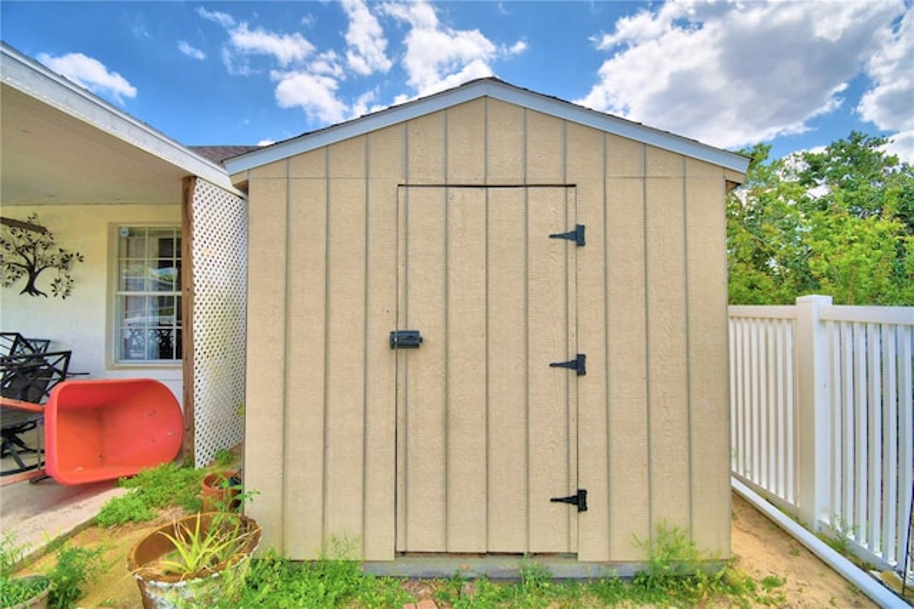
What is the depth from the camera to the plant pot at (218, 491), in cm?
246.6
